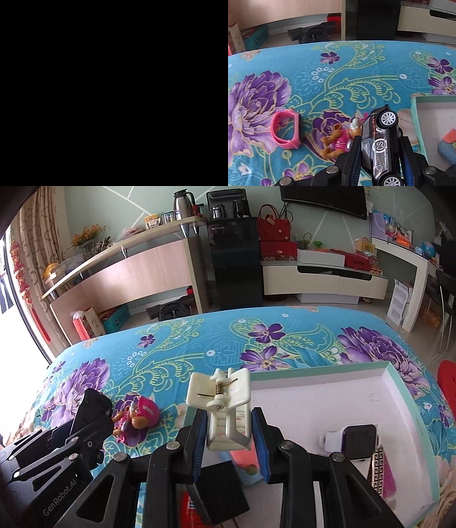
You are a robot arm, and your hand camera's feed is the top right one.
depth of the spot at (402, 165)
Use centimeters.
8.7

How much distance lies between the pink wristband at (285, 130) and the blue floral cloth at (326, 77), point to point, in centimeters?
12.1

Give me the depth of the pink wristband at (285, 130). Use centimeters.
22.1

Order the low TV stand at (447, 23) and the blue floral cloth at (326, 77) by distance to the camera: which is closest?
blue floral cloth

